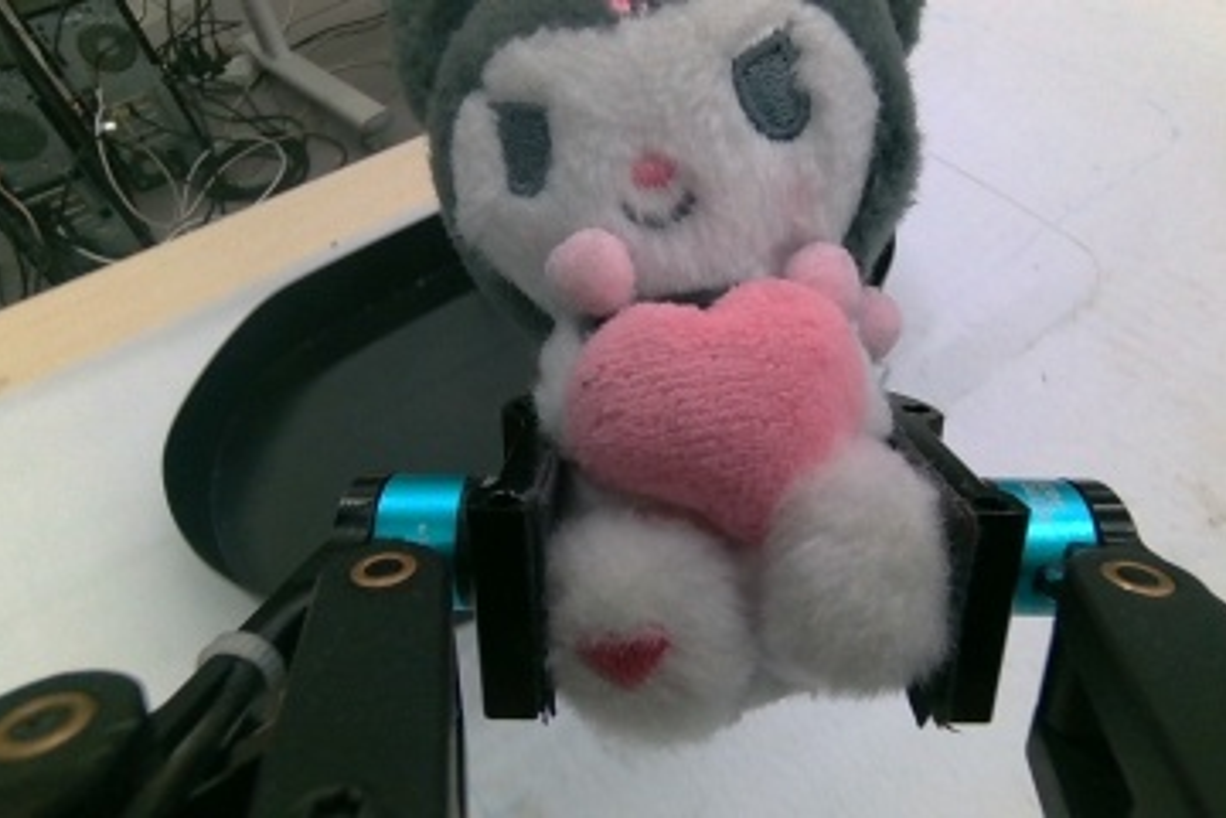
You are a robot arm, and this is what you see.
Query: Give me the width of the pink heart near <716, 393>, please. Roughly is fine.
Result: 3 centimetres
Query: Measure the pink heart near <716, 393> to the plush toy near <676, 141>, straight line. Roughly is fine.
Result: 3 centimetres
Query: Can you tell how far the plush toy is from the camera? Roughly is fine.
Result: 8 centimetres
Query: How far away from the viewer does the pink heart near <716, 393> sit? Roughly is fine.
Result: 7 centimetres
